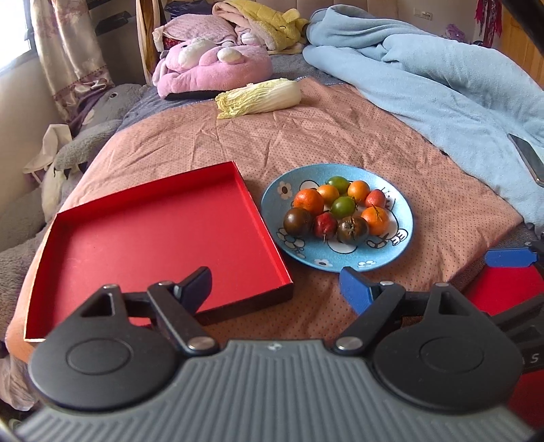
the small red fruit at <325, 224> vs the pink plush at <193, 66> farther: The pink plush
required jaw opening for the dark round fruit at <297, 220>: 3.5 cm
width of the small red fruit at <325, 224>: 3.1 cm
